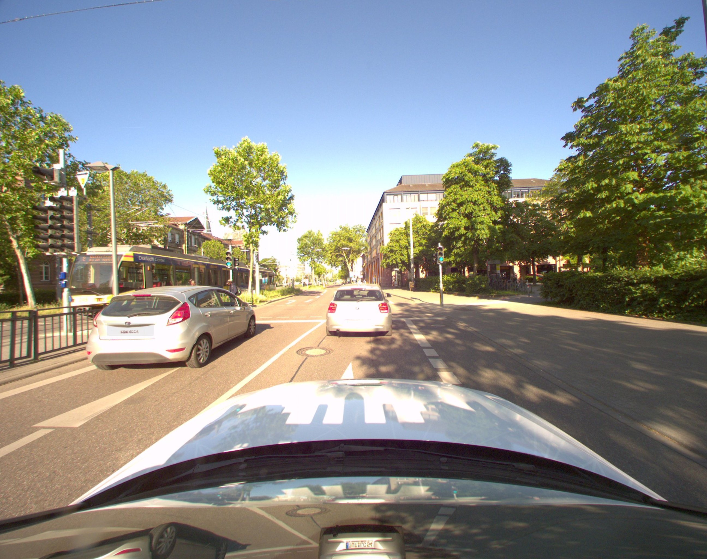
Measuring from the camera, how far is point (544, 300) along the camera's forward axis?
43.9 ft

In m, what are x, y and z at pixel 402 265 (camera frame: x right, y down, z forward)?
(6.20, -1.74, 37.15)

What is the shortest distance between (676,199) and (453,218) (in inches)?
504

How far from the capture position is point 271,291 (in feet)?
105

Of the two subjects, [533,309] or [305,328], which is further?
[533,309]

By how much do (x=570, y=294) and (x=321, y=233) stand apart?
5576 centimetres

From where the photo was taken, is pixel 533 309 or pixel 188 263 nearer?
pixel 533 309

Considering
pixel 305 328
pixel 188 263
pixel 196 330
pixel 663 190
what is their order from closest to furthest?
pixel 196 330 < pixel 305 328 < pixel 663 190 < pixel 188 263

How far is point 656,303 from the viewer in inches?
325

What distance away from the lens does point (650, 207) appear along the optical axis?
9.22 m

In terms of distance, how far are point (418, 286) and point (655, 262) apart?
23.9m

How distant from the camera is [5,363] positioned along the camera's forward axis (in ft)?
15.3

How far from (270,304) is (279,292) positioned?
44.0ft

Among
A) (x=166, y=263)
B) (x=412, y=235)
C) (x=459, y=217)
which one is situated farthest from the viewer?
(x=412, y=235)

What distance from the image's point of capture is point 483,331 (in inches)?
287

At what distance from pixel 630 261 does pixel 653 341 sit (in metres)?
6.65

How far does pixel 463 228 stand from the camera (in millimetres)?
19758

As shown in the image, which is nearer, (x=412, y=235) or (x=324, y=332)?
(x=324, y=332)

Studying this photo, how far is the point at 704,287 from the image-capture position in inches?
282

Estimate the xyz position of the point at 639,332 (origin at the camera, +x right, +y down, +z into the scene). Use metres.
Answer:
(6.74, 1.30, 6.34)

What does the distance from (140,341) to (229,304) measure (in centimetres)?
257

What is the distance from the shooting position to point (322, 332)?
7.53 m

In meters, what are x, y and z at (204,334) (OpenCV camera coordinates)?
(-2.82, 1.02, 4.83)
